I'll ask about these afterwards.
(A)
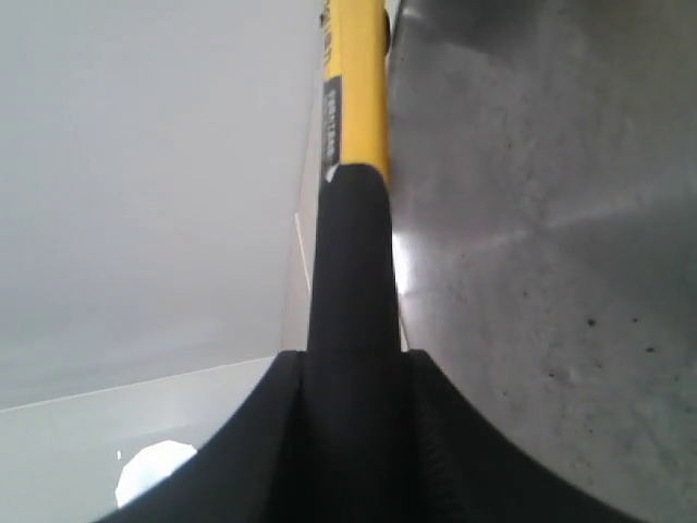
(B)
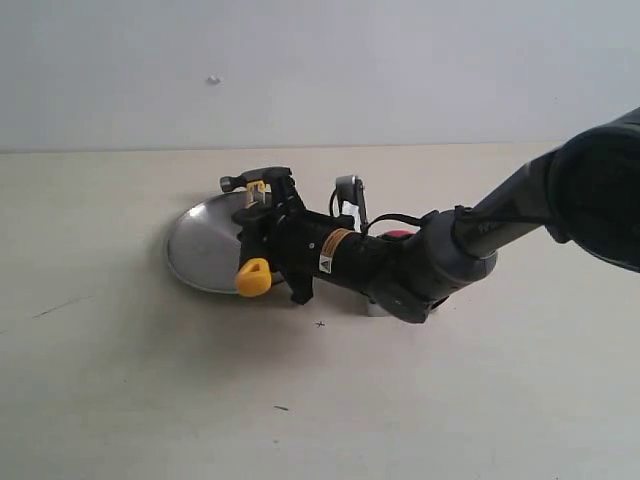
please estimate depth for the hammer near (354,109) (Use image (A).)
Approximately 0.116 m.

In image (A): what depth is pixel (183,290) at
Approximately 0.962 m.

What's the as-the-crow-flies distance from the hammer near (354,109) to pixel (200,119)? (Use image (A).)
Approximately 0.416 m.

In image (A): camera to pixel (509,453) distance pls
Approximately 0.077 m.

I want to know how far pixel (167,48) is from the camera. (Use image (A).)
Approximately 0.407 m.

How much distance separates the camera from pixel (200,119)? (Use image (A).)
Approximately 0.499 m.

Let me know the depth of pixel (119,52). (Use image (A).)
Approximately 0.401 m.

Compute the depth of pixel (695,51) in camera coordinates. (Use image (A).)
Approximately 0.094 m.

